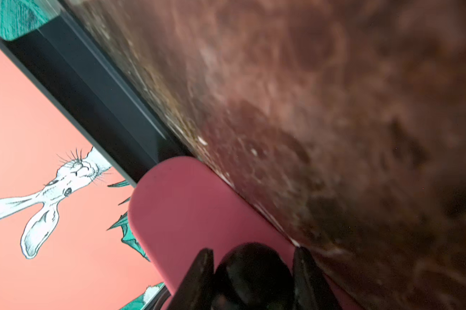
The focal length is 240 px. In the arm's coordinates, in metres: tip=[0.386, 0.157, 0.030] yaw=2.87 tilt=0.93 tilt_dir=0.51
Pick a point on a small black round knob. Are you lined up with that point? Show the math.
Small black round knob: pixel (252, 281)
Spot straight below the gripper: (280, 221)
Offset right in the picture ≈ 0.005 m, ignoring height (the point only appears left of the landing spot because of the viewpoint)
Offset up in the picture ≈ 0.015 m, ignoring height (the point only appears below the landing spot because of the viewpoint)
Picture right, in the arm's axes = (cos(yaw), sin(yaw)) = (cos(2.87), sin(2.87)) = (-0.963, 0.268)
Picture up, in the arm's axes = (-sin(yaw), cos(yaw)) = (-0.268, -0.963)
Move = offset right * picture right + offset up * picture up = 0.005 * (-0.963, 0.268) + 0.015 * (-0.268, -0.963) = (-0.009, -0.013) m
New position = tip + move = (0.386, 0.157) + (-0.009, -0.013) = (0.377, 0.144) m
Distance to move = sqrt((-0.009)^2 + (-0.013)^2) = 0.016 m
Lined up (within 0.02 m)? 0.016 < 0.02, so yes
